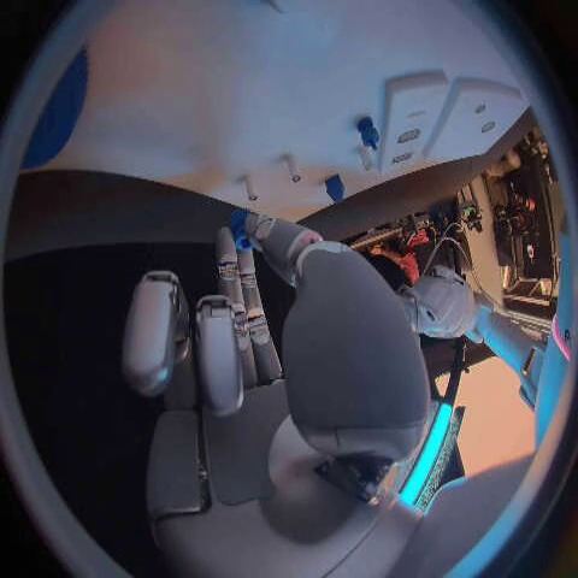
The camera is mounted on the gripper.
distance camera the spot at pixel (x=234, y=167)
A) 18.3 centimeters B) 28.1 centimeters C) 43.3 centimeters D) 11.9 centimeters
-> D
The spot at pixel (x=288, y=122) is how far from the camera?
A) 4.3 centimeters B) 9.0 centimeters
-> B
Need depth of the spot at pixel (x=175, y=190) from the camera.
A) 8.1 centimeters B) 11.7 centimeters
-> B
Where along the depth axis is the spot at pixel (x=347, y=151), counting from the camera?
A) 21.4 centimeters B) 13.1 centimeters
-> B
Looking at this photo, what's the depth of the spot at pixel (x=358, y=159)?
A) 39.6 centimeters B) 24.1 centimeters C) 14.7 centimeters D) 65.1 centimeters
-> C
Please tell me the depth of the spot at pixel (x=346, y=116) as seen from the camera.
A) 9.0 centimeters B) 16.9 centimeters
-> A
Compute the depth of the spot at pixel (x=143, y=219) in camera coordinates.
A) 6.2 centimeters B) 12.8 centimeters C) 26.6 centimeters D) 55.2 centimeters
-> B
